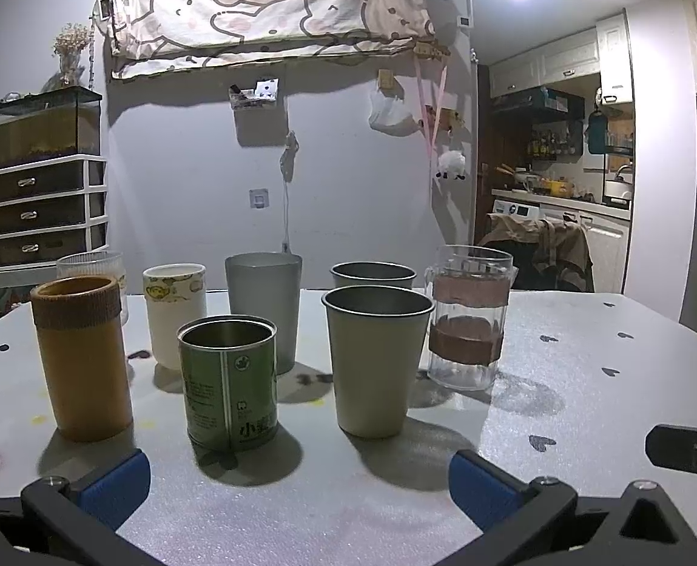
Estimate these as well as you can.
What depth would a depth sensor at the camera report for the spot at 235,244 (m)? 1.34 metres.
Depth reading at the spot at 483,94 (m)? 3.46 metres.
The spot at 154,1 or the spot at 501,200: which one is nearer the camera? The spot at 154,1.
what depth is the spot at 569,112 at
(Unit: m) 2.83 metres.
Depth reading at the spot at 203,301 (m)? 0.44 metres.
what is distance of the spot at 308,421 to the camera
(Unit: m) 0.36 metres.
